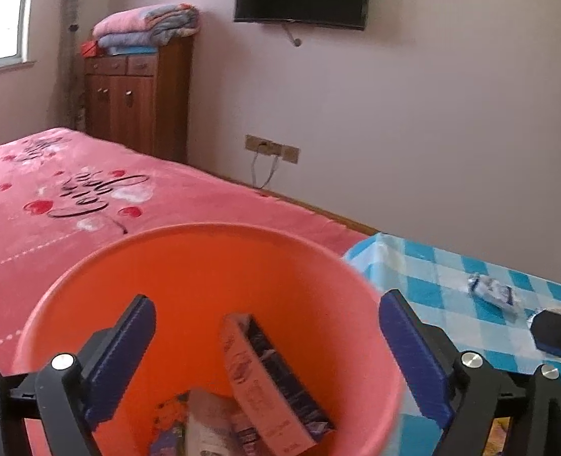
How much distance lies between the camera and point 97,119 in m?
1.912

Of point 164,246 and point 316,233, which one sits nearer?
point 164,246

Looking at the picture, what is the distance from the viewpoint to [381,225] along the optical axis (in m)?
1.613

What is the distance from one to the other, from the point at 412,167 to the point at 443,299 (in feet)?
3.864

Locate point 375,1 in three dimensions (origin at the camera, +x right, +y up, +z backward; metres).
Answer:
(0.463, 1.052, -1.123)

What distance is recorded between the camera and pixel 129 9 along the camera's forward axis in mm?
1749

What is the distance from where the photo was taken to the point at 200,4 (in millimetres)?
1515

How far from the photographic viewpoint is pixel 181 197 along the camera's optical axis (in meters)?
0.737

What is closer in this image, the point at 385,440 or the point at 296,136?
the point at 385,440

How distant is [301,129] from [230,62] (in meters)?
0.590

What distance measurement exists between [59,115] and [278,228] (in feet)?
7.735

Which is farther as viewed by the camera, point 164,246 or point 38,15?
point 38,15

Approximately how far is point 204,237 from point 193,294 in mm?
51

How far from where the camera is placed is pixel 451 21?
100.6 cm

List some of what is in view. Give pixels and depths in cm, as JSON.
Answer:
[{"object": "carton", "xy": [266, 394], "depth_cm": 22.2}, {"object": "blue checked tablecloth", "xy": [433, 272], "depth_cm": 43.2}, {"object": "orange bucket", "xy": [120, 287], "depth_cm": 20.4}]

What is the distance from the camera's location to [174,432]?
231 mm

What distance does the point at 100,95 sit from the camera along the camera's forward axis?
180.2 cm

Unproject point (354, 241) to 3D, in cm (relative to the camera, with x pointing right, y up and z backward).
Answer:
(16.6, -3.0, -68.3)
